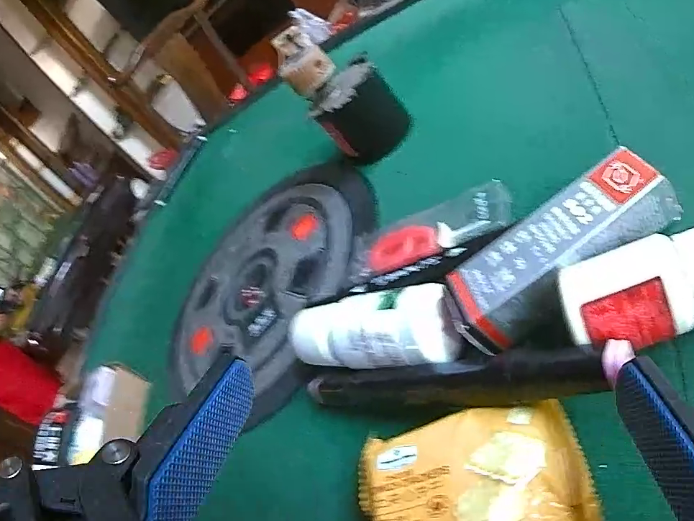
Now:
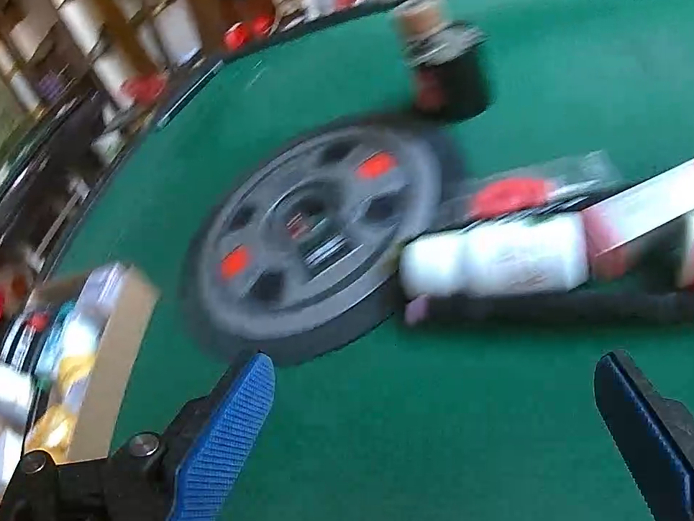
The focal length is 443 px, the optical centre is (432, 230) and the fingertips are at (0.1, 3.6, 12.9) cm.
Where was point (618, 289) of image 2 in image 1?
[504, 355]
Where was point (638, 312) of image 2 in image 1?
[525, 380]
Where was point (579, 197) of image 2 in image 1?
[468, 243]
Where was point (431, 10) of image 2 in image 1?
[316, 57]
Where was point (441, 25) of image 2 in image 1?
[329, 70]
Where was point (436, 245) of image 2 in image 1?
[311, 324]
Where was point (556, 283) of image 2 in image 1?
[423, 362]
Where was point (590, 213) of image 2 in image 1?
[456, 275]
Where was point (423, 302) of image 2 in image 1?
[318, 381]
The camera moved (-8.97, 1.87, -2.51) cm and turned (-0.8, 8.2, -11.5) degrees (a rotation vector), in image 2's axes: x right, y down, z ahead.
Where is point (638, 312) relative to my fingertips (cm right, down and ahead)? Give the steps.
In image 1: (525, 380)
Lens distortion: too large to triangulate
Depth by eye ≈ 17.2 cm
Right of the camera ≈ 8.8 cm
Down from the camera ≈ 3.5 cm
Offset = (right, down, depth) - fingertips = (8.8, 3.5, 17.2) - (0.1, 3.6, 12.9) = (8.7, -0.1, 4.3) cm
Is that point where the fingertips would close? no
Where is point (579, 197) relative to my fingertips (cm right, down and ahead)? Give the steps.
In image 1: (468, 243)
Lens distortion: small
Corrected for the turn = (468, 243) rotated by (0.8, -8.2, 11.5) degrees = (402, 237)
Parallax in x = 402 - 579 = -177 px
Pixels from centre = 402 - 432 = -30 px
Depth = (focal length * move right - pixels from centre * move ahead) / parallax = (443 * (-8.97) - (-30) * (-2.51)) / (-177) = (-3973.71 - 75.3) / (-177) = -4049.01 / (-177) = 22.9 cm
Right of the camera ≈ 7.9 cm
Down from the camera ≈ -1.8 cm
Offset = (right, down, depth) - fingertips = (7.9, -1.8, 22.9) - (0.1, 3.6, 12.9) = (7.8, -5.4, 10.0) cm
Is that point where the fingertips would close? no
